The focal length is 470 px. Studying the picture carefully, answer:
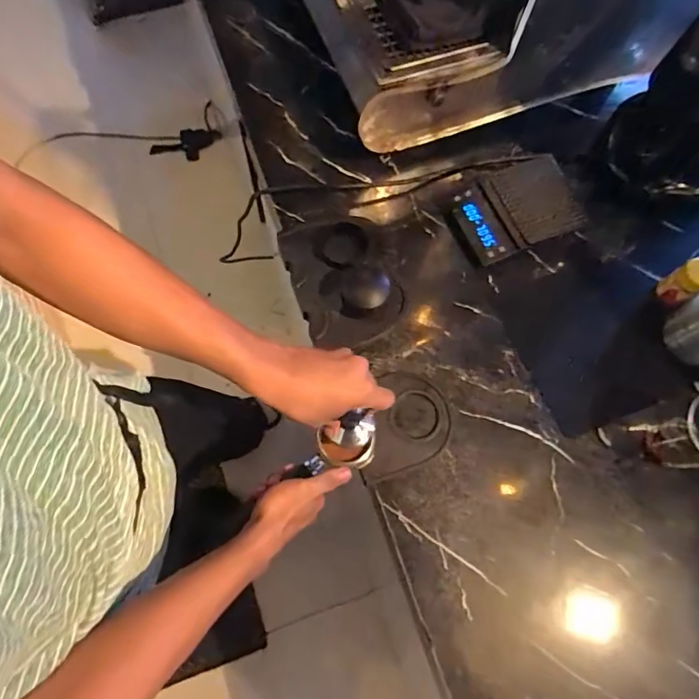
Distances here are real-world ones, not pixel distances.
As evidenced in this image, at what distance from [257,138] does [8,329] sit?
1.905 feet

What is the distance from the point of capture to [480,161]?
795 mm

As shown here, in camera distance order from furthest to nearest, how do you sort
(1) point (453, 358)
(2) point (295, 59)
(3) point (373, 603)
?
1. (3) point (373, 603)
2. (2) point (295, 59)
3. (1) point (453, 358)

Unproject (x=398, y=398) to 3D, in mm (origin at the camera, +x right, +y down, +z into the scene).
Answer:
(65, 64, 628)

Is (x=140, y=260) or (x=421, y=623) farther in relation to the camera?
(x=421, y=623)

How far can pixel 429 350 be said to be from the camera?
65.9cm

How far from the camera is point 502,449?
2.026ft

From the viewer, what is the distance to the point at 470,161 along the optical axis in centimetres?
79.2

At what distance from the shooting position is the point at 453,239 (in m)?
0.721

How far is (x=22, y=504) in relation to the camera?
0.279 meters

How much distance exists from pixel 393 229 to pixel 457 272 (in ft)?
0.395

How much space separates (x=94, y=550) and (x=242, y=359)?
185mm

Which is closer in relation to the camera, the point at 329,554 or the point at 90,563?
the point at 90,563

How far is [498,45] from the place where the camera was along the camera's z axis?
635 millimetres

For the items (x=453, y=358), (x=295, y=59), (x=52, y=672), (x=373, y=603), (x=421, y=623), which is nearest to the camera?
(x=52, y=672)

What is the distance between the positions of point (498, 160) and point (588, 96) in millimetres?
206

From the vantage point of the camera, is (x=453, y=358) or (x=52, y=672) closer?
(x=52, y=672)

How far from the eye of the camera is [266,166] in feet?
2.490

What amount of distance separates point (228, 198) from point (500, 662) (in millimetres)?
1881

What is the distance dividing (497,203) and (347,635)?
1.221m

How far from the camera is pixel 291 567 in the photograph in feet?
4.925

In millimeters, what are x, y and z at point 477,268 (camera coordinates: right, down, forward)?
(186, -118, 699)

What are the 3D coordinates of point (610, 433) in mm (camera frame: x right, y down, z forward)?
(341, 109, 628)
